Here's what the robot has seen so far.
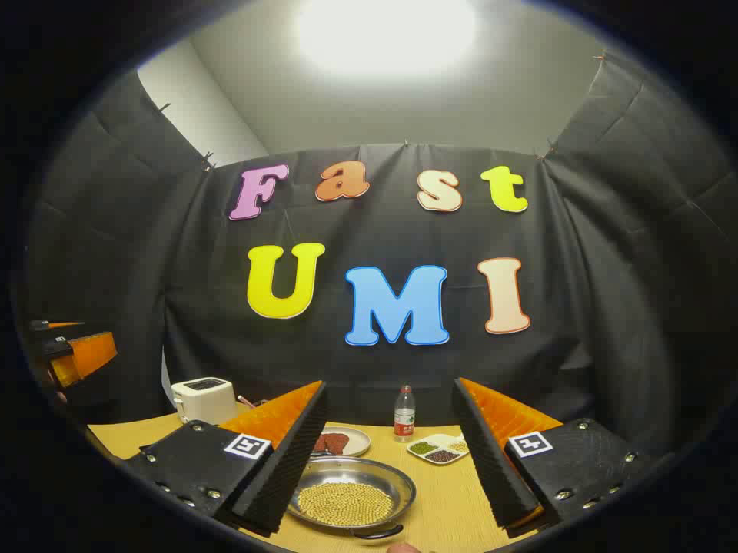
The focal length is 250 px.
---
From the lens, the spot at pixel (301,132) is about 86.1 in away.
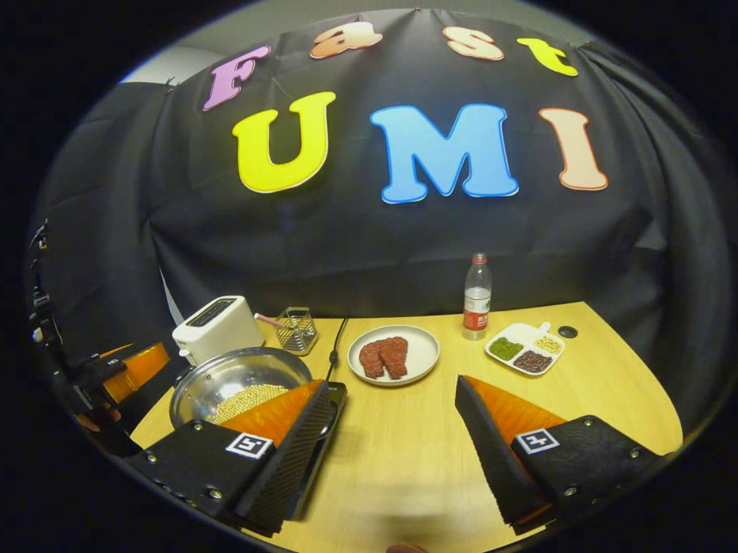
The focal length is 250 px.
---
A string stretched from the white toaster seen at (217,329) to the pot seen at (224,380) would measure 5.5 in.
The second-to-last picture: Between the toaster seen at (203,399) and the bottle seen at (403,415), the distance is 23.1 in.
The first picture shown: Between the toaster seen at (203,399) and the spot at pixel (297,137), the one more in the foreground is the toaster seen at (203,399).
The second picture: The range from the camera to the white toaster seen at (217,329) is 17.7 in.
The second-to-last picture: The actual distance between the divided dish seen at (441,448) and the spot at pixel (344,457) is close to 10.8 in.
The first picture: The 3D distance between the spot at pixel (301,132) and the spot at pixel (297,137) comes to 3.6 in.
